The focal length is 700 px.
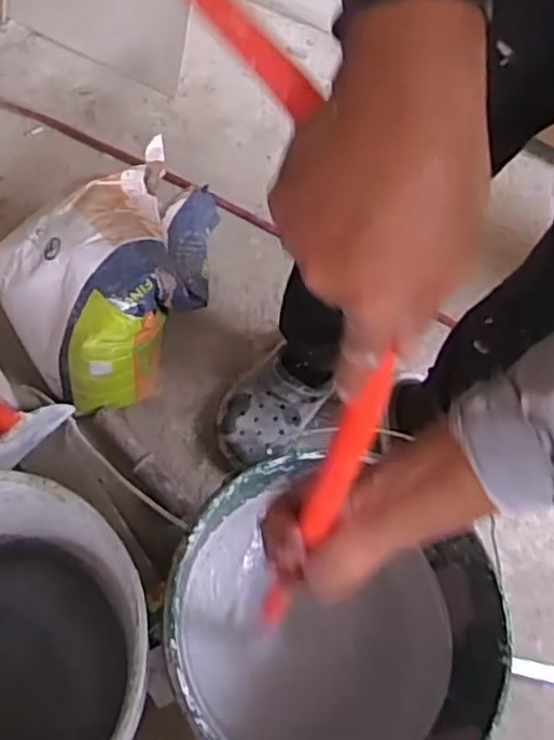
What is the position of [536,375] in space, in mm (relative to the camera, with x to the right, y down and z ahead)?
(146, 1, 428)

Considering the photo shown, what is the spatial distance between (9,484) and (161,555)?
13.60 inches

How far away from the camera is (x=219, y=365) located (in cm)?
111.8

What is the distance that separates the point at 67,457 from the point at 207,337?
29.3cm

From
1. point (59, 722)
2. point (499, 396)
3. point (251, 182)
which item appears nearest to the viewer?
point (499, 396)

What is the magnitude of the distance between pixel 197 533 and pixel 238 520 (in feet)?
0.476

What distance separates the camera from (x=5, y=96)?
124.4 centimetres

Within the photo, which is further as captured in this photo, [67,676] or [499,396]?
[67,676]

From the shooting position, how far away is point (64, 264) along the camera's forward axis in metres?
0.883

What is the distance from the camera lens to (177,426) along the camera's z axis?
1038mm

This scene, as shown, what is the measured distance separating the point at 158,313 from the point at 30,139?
533mm

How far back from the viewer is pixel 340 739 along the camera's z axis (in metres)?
0.806

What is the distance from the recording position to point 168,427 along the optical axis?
1.031 m

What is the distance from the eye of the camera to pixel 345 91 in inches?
11.36

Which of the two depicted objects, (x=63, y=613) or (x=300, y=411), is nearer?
(x=63, y=613)

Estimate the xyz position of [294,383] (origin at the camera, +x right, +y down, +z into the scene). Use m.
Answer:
(0.020, 0.015, 0.986)

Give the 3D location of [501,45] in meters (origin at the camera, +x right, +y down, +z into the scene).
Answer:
(0.162, -0.238, 0.515)

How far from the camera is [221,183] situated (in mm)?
1207

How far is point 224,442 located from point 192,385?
0.127 metres

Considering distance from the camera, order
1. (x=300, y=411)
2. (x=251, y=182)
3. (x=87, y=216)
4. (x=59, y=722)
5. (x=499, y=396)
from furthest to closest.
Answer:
(x=251, y=182) → (x=300, y=411) → (x=87, y=216) → (x=59, y=722) → (x=499, y=396)

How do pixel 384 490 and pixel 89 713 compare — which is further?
pixel 89 713

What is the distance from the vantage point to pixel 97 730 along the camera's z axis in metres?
0.762

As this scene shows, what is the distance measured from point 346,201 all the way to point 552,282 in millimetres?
507
